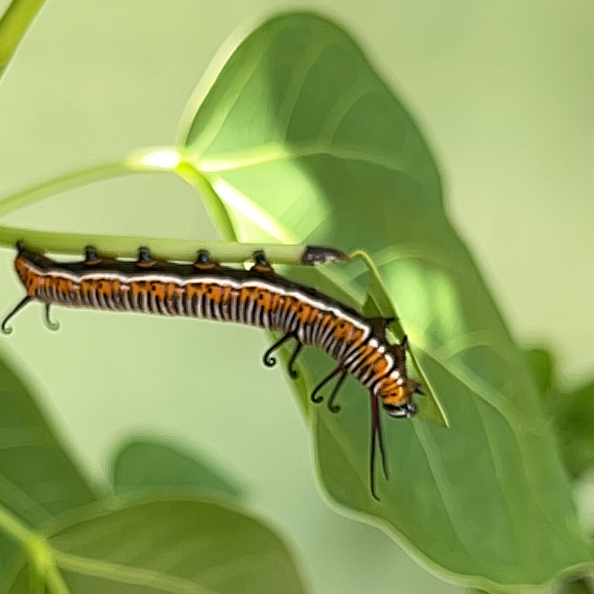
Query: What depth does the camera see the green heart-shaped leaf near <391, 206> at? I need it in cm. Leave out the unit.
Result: 16.9
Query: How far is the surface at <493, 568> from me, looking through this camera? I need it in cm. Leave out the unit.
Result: 15.4
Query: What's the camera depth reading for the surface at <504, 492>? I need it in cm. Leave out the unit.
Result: 15.9
